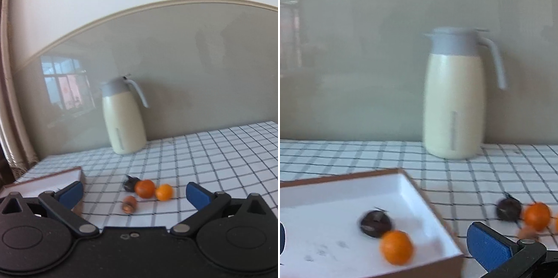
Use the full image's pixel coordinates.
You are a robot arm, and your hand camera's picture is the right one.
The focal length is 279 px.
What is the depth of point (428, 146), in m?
0.59
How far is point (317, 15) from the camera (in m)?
0.61
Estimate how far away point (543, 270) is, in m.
0.08
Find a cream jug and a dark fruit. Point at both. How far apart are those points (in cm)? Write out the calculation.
Cream jug: pixel (453, 101), depth ≈ 52.3 cm
Dark fruit: pixel (374, 224), depth ≈ 34.3 cm
Offset in the image plane ≈ 24.6 cm
Depth offset = 52.3 - 34.3 = 18.0 cm
Distance = √(offset in the image plane² + depth offset²) = √(24.6² + 18.0²) = 30.5 cm
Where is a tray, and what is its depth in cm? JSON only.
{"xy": [425, 197], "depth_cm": 36.8}
